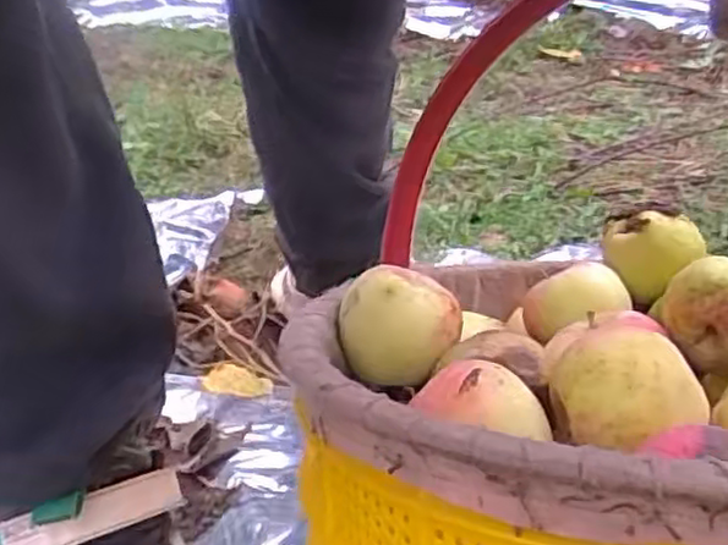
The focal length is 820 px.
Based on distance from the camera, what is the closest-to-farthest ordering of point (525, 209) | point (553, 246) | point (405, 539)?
point (405, 539) < point (553, 246) < point (525, 209)

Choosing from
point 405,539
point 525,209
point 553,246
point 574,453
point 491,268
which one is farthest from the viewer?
point 525,209

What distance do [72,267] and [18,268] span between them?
0.026 metres

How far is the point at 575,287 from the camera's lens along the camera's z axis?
0.484m

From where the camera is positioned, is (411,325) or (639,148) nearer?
(411,325)

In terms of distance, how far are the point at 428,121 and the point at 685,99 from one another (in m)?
1.440

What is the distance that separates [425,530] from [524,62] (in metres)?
2.103

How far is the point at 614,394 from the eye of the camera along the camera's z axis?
322 mm

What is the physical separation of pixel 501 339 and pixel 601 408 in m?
0.081

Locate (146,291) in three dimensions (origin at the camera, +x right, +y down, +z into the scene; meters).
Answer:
(-0.104, 0.009, 0.413)

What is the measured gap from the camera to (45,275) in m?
0.372

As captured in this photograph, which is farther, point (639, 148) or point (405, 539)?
point (639, 148)

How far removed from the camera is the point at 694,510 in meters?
0.225

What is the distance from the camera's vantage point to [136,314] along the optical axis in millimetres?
407

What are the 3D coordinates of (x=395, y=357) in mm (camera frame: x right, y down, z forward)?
(17, 43, 416)

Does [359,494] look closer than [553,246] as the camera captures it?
Yes

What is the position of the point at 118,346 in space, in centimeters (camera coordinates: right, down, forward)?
(-11.3, 3.4, 40.1)

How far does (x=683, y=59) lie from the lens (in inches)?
83.91

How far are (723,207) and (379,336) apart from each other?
913 millimetres

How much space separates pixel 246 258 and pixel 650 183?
63.5cm

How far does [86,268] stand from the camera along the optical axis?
38.9cm

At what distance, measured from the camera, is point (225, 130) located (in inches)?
62.93

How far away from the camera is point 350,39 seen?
24.25 inches
